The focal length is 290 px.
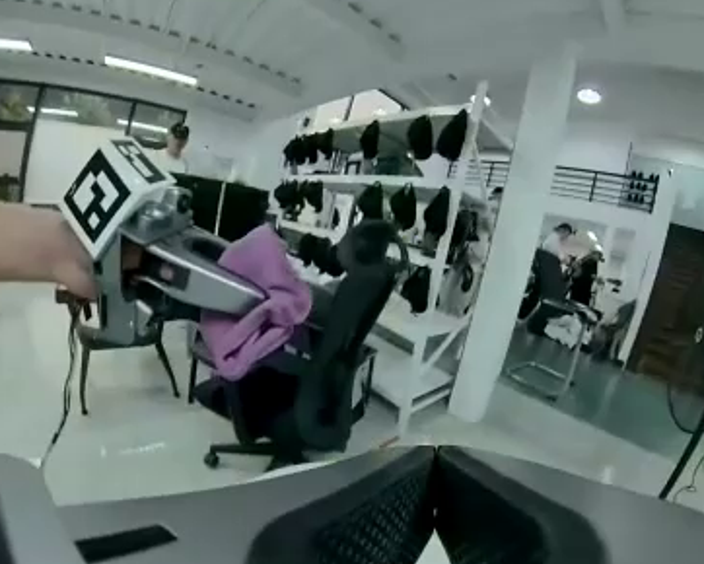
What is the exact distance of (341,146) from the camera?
2615 millimetres

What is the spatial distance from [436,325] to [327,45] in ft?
10.208

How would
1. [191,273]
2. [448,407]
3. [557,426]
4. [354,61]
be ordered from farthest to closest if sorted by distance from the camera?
[354,61] → [448,407] → [557,426] → [191,273]

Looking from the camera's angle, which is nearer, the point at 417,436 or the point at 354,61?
the point at 417,436

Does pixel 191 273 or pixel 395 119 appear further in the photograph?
pixel 395 119

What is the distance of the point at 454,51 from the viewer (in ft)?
6.818

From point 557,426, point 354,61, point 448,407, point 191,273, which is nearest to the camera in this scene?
point 191,273

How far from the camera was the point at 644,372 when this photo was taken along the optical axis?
7.169ft

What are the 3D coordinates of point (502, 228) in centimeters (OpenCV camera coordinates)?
(92.3, -35.2, 166.9)

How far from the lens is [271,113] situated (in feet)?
17.318

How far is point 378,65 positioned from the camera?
9.203 ft

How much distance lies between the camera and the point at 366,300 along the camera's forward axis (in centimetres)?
90.0

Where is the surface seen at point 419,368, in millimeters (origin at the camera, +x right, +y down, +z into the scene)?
(362, 486, 1580)

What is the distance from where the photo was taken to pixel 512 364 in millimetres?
2072

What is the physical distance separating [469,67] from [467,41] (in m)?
0.239

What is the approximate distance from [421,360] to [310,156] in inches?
79.07

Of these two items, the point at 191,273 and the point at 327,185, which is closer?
the point at 191,273

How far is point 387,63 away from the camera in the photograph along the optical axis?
2.691 metres

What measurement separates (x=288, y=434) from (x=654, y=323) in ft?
13.537

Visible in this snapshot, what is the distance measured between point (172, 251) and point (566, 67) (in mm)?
2364

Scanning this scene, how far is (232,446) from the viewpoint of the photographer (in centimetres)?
121.6

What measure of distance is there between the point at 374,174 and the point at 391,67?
1519 millimetres

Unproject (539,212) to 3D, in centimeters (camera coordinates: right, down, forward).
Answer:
(113.9, -45.7, 156.9)
